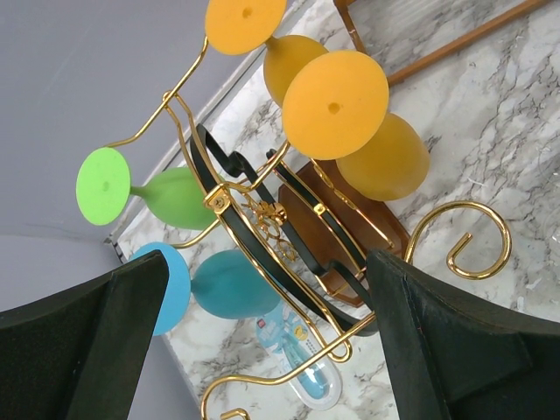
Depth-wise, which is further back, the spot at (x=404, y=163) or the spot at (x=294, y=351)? spot at (x=294, y=351)
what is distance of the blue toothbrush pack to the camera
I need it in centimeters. 46.8
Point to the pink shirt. Not in frame
